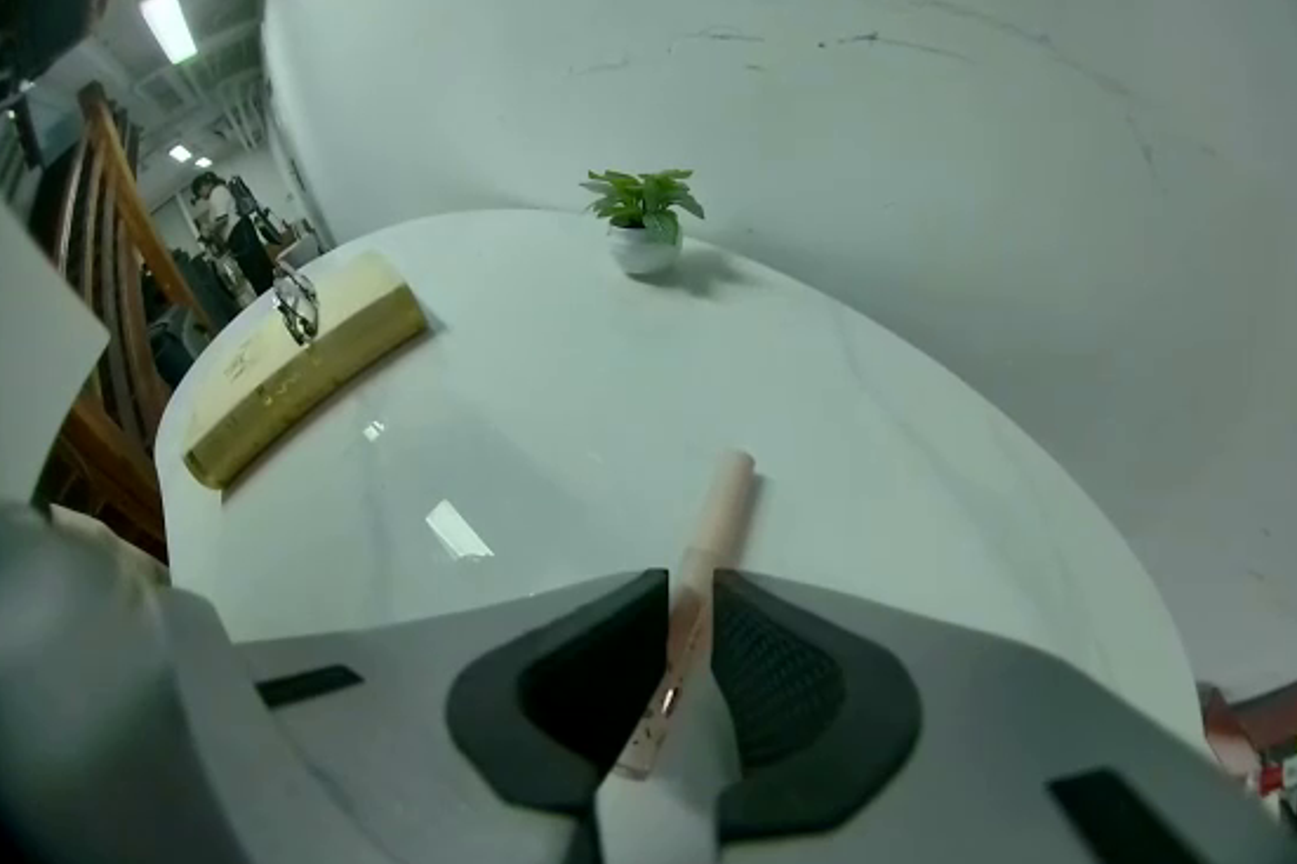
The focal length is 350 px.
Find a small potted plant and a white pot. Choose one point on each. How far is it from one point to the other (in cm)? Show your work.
Small potted plant: pixel (639, 203), depth ≈ 23.6 cm
White pot: pixel (639, 250), depth ≈ 25.6 cm
Gap in the image plane ≈ 2.9 cm
Depth gap = 25.6 − 23.6 = 2.0 cm
Straight-line distance = √(gap in the image plane² + depth gap²) = √(2.9² + 2.0²) = 3.5 cm
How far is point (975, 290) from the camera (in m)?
0.21
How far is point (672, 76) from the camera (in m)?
0.24
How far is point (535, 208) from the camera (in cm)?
43.6
